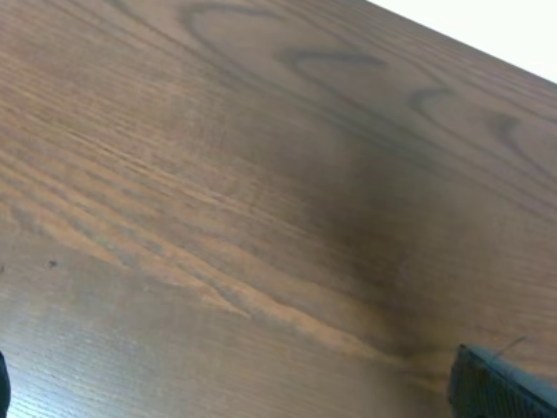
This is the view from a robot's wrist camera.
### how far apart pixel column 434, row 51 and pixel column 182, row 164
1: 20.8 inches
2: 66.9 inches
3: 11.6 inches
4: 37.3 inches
3

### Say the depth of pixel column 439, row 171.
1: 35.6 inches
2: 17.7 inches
2

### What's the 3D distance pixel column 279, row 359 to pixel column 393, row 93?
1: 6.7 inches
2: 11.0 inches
2

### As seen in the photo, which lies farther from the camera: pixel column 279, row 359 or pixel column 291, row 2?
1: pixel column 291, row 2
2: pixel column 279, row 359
1

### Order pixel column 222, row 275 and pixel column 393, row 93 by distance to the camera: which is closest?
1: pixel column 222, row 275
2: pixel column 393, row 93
1

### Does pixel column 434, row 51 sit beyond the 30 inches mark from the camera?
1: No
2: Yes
1

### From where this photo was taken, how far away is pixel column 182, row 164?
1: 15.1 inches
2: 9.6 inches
1

